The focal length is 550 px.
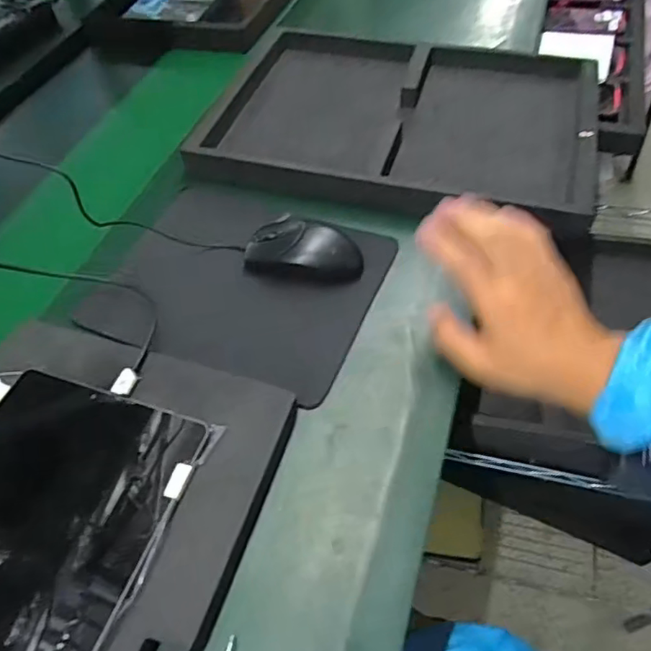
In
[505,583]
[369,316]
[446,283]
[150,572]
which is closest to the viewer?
[150,572]

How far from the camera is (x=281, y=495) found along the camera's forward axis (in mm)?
407

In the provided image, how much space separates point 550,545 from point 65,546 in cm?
76.1

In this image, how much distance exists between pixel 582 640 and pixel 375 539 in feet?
2.437

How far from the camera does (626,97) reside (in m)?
0.735

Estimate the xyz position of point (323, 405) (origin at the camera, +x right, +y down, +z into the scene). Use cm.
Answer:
(-0.1, 6.5, 45.1)

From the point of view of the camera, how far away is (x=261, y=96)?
2.392 feet

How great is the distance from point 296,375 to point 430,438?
123 mm

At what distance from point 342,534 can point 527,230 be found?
26.6 cm

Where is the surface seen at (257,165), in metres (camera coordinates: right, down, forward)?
(-0.076, -0.179, 0.617)

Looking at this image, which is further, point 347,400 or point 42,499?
point 42,499

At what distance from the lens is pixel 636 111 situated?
717mm

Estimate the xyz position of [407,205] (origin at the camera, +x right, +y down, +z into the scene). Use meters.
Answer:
(0.085, -0.124, 0.572)

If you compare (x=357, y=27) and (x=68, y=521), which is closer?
(x=68, y=521)

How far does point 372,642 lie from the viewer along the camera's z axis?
344mm

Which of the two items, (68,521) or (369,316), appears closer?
(369,316)

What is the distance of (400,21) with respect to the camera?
1010 millimetres

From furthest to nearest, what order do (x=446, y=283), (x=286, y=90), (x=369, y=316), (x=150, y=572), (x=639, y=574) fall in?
(x=639, y=574) → (x=286, y=90) → (x=369, y=316) → (x=446, y=283) → (x=150, y=572)

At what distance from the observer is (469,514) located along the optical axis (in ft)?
2.888

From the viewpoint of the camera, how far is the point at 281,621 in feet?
1.156

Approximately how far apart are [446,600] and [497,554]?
137 mm

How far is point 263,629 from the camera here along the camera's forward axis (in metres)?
0.351

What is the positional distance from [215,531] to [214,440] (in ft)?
0.207
